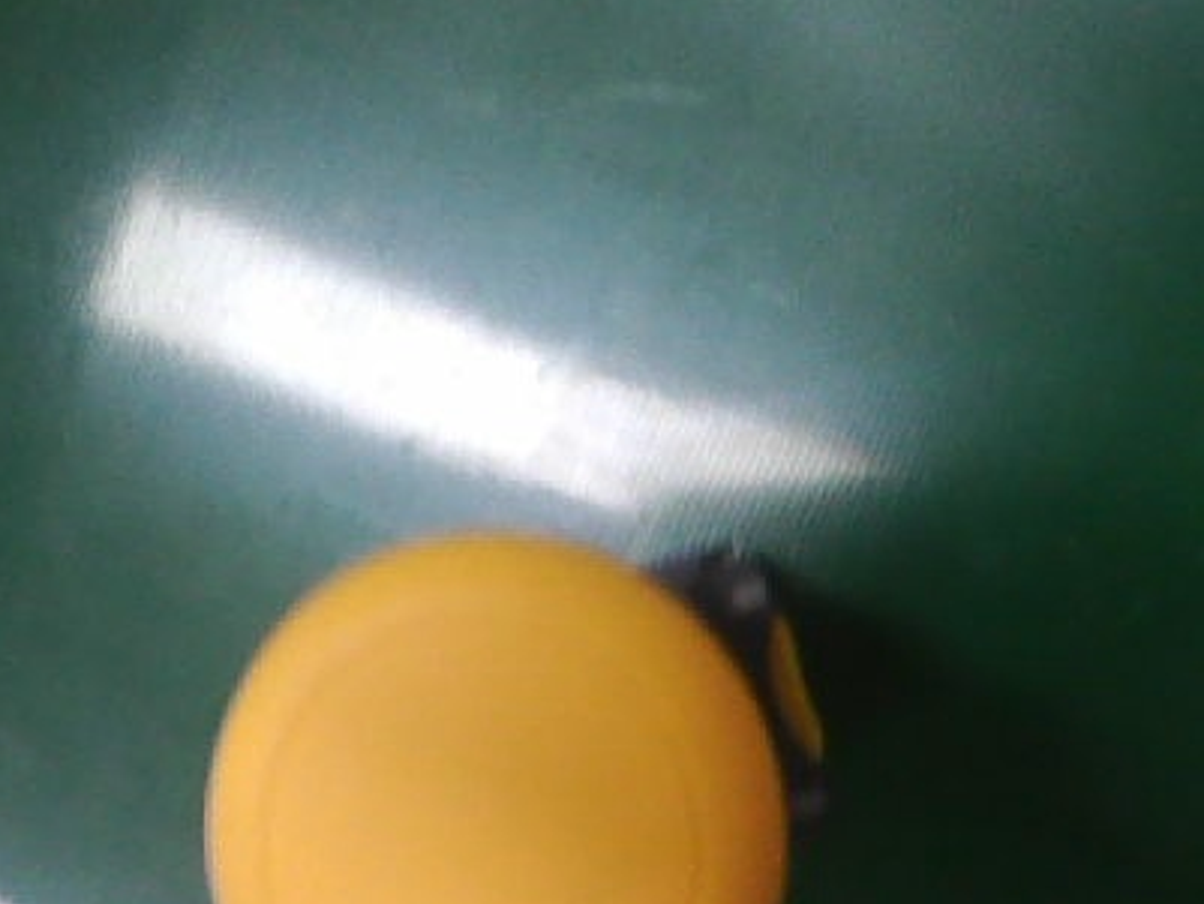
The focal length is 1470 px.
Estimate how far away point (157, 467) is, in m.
0.17
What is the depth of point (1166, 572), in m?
0.16
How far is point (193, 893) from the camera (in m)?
0.18
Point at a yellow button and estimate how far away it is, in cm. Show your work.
Location: (499, 839)
Opposite edges: (217, 762), (779, 903)
Apparent size = sqrt((779 - 217)^2 + (903 - 762)^2) = 579 px
True size: about 4.1 cm
Distance from the camera = focal length * true size / apparent size = 1470 * 4.1 / 579 = 10.4 cm
